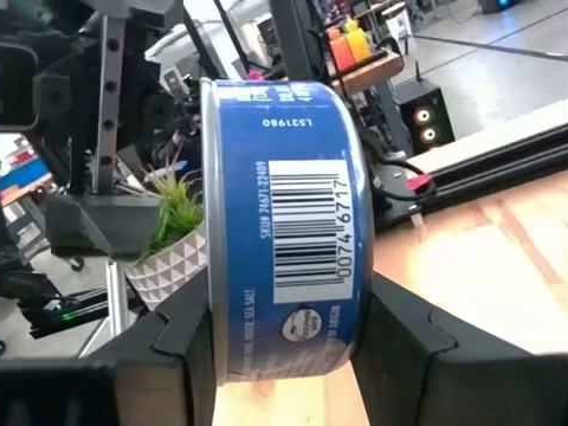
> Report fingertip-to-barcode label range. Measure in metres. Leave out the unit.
0.035
